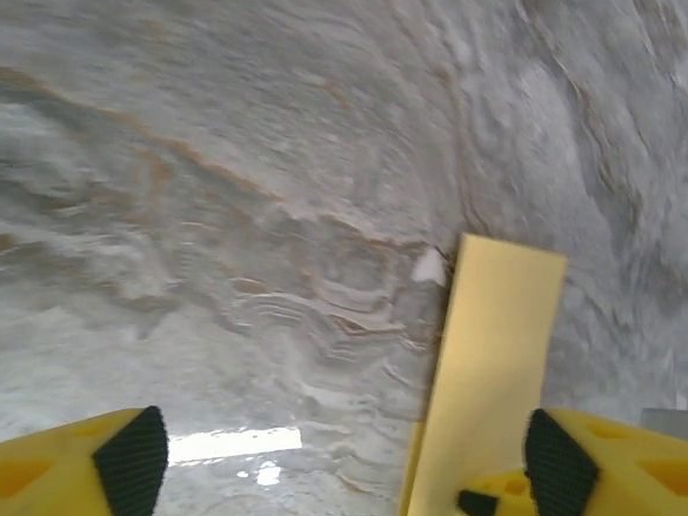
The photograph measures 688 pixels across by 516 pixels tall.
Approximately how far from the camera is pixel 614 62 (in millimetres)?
293

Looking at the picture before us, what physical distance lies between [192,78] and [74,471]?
0.131m

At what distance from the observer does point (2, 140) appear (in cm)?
13.1

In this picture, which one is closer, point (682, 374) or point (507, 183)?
point (507, 183)

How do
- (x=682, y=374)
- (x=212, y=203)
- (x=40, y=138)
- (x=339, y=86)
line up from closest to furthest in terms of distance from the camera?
(x=40, y=138) < (x=212, y=203) < (x=339, y=86) < (x=682, y=374)

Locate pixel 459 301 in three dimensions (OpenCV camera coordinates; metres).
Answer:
(0.060, 0.023, 0.242)

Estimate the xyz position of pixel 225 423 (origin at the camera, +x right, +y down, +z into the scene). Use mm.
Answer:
(-47, 66, 181)

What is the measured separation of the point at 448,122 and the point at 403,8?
5.5cm

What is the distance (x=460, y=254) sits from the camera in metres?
0.239

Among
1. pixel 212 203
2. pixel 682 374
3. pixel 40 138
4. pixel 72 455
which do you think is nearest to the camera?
pixel 72 455

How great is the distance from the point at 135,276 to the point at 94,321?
1.9 cm

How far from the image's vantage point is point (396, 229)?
0.215 meters

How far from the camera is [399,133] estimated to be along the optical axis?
8.18 inches

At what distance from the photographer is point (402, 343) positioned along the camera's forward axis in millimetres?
227

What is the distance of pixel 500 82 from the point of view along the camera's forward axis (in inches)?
9.40

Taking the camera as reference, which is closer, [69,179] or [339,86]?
[69,179]

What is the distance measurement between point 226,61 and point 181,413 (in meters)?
0.129

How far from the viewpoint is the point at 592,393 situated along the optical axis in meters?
0.336

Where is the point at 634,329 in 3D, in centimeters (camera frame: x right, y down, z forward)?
(22.6, 5.6, 35.8)

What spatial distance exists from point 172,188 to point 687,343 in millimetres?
464

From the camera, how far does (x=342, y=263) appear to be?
20.1 cm

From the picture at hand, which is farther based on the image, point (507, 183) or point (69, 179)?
point (507, 183)

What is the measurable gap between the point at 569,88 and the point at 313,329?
21.0cm
